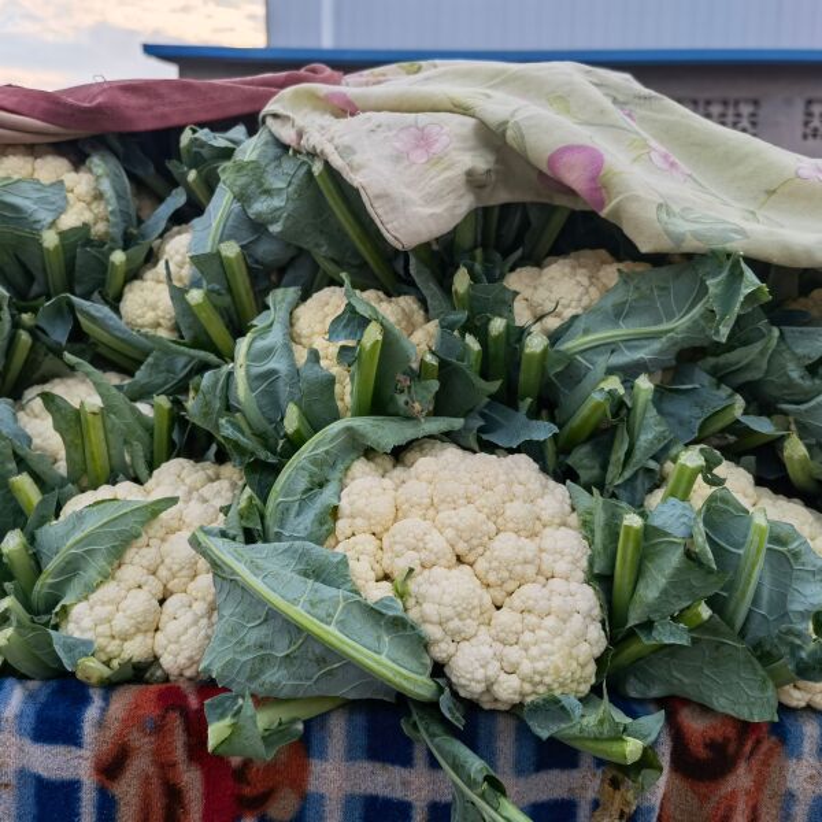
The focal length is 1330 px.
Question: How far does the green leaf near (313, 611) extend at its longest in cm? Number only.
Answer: 16.9

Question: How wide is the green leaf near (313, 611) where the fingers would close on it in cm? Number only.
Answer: 8.9

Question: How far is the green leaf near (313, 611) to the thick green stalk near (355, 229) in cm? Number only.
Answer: 32.2

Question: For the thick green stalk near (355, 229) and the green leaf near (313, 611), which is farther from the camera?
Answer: thick green stalk

